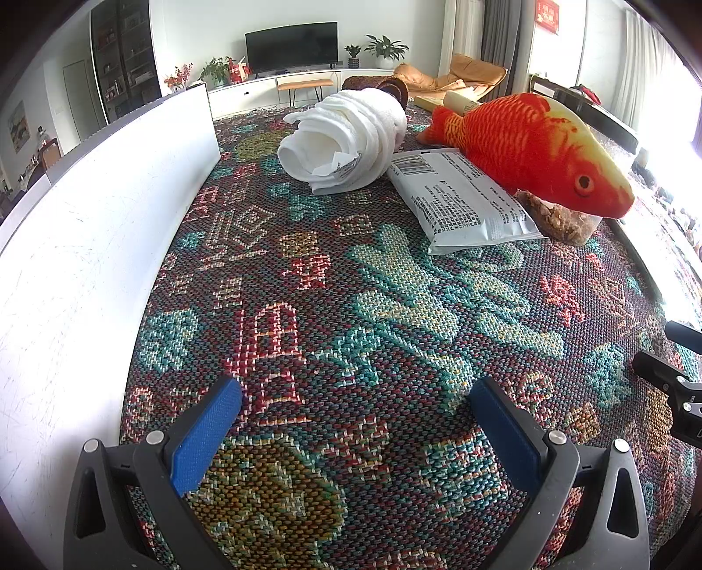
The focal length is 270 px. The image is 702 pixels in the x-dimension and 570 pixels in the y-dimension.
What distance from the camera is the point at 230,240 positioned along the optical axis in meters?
0.17

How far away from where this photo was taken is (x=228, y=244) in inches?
6.78

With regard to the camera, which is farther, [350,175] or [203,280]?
[350,175]

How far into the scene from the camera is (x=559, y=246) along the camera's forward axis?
0.18 meters

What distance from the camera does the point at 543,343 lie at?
128 mm

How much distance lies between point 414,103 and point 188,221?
1.542 feet

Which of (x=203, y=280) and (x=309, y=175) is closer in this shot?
(x=203, y=280)

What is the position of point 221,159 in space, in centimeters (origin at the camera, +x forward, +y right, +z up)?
(26.7, -16.3, 17.4)

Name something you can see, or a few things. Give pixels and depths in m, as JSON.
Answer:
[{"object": "woven-cloth counter", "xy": [306, 307], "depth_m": 0.142}, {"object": "orange plush fish", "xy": [539, 148], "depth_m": 0.126}]

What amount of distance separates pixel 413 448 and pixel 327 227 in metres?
0.14

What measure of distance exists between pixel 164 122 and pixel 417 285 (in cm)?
22.7

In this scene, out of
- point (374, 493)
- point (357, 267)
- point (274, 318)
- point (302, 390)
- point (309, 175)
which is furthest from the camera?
point (309, 175)

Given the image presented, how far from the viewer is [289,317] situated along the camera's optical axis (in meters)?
0.14

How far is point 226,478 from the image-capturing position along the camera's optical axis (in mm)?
89

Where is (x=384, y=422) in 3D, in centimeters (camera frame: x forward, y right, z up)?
(10.7, 1.2, -5.1)

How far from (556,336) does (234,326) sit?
187 mm

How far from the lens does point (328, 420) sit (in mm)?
108

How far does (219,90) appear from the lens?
1.78 metres
